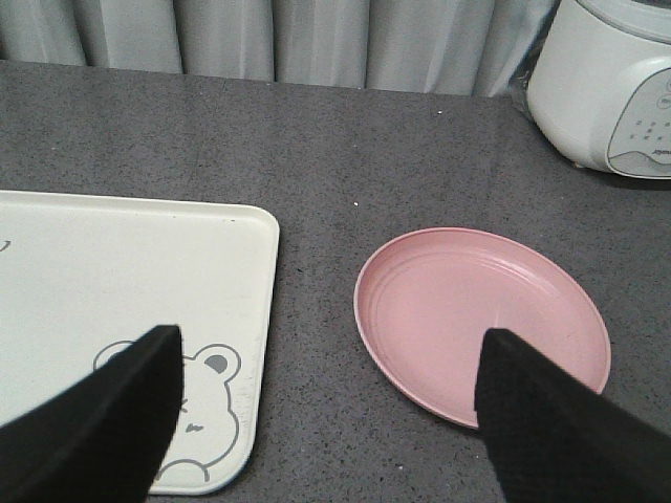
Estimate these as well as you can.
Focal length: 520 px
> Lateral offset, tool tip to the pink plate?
9.2 cm to the right
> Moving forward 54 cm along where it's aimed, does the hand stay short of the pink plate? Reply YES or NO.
NO
